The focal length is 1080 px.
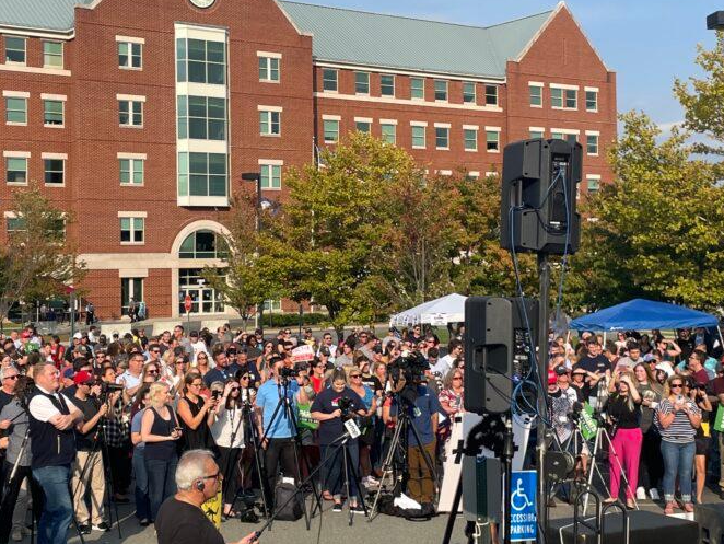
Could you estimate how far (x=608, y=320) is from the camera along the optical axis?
25648 mm

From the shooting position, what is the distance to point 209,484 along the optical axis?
6186 mm

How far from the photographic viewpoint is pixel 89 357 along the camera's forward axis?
69.9ft

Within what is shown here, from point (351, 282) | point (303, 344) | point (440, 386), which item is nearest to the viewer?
point (440, 386)

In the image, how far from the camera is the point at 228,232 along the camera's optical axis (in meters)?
60.2

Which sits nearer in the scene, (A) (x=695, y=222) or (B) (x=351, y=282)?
(A) (x=695, y=222)

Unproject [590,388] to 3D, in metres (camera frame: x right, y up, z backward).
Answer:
(3.30, -1.67, -15.72)

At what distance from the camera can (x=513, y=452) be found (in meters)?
7.58

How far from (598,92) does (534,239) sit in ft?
230

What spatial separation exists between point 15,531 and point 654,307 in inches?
704

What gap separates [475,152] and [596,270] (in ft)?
109

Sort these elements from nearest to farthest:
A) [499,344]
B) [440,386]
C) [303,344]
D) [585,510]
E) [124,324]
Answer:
[499,344] < [585,510] < [440,386] < [303,344] < [124,324]

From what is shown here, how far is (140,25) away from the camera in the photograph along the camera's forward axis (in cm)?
5752

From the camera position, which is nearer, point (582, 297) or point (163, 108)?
point (582, 297)

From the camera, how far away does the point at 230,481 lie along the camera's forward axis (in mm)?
13758

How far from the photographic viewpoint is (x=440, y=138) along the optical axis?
230 ft

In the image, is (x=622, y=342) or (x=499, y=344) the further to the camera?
(x=622, y=342)

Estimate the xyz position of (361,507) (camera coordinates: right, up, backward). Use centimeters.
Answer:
(-1, -299, -1382)

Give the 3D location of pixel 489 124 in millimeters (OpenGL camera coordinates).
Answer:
(8571, 9947, -72335)

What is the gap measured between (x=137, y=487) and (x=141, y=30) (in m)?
48.4

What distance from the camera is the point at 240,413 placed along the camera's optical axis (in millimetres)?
13393

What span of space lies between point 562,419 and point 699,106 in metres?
26.1

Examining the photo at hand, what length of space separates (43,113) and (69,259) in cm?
1033
